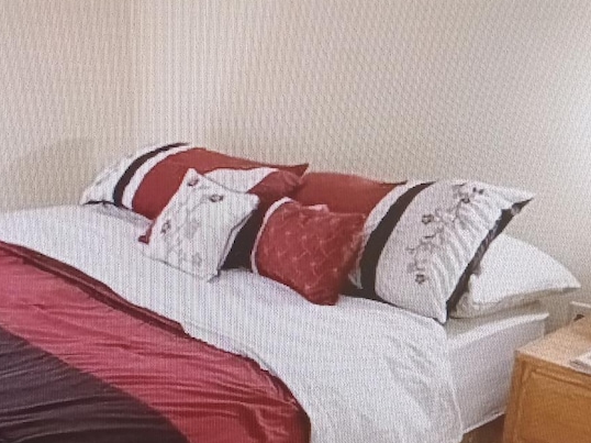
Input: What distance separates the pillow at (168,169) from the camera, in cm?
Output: I'd estimate 269.2 centimetres.
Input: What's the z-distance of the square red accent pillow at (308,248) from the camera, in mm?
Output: About 2618 millimetres.
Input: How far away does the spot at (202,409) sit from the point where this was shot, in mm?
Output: I'd say 2048 millimetres.
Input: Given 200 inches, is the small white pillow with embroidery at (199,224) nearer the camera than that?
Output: Yes
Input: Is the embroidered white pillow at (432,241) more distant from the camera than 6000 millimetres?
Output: No
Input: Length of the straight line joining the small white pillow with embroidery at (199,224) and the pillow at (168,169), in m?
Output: Estimated: 0.196 metres.
